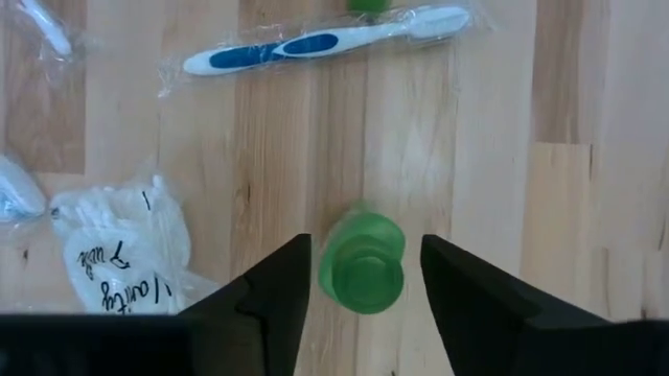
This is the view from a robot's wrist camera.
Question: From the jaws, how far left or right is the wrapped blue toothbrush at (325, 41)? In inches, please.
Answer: 0.6 inches left.

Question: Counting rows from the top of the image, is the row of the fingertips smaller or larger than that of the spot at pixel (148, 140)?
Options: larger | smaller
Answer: larger

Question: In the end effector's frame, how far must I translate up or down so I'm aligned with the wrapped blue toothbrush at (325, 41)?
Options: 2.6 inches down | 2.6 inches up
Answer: 2.6 inches up

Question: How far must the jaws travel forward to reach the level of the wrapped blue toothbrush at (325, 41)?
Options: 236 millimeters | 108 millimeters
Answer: 108 millimeters

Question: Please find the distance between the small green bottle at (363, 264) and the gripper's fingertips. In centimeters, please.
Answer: 0.6 centimeters.

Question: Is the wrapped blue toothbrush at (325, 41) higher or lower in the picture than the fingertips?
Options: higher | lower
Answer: higher

